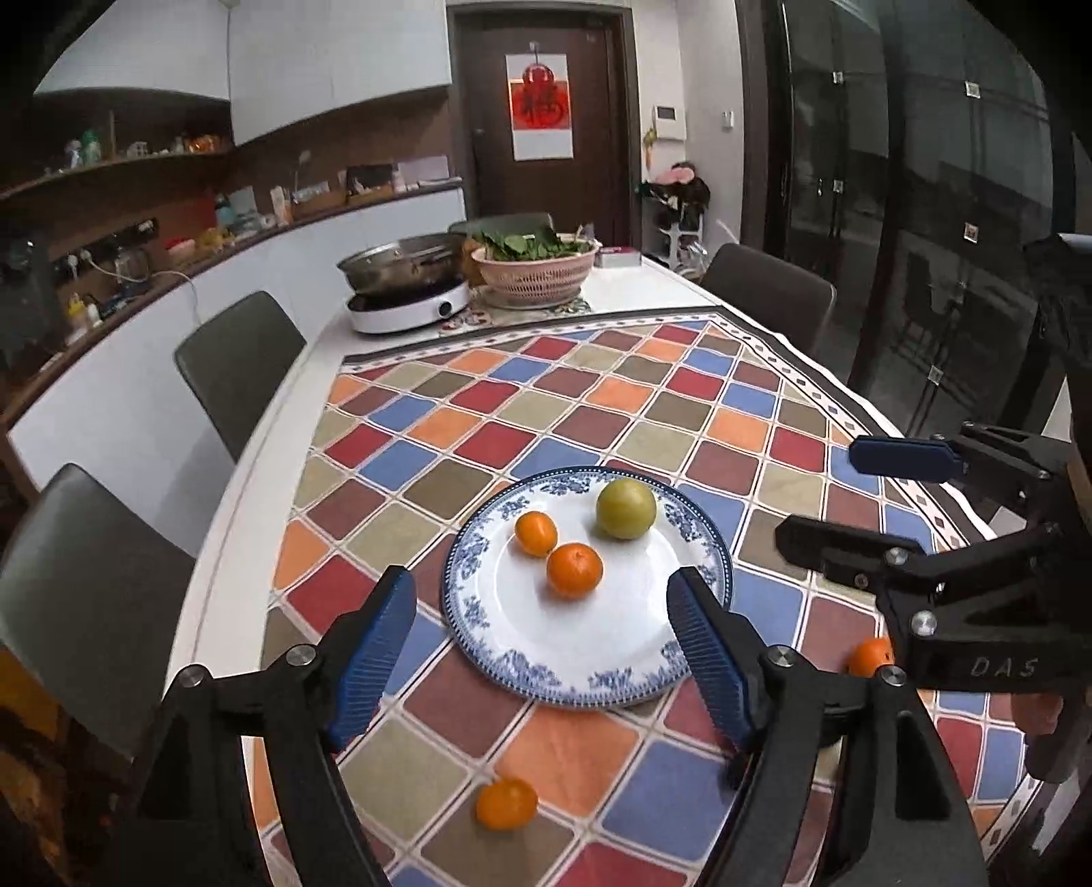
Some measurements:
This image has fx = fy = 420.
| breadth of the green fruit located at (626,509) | 5 centimetres |
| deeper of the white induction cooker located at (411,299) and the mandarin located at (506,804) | The white induction cooker |
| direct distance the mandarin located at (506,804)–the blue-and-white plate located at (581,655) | 11 centimetres |
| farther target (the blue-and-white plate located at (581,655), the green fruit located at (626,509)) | The green fruit |
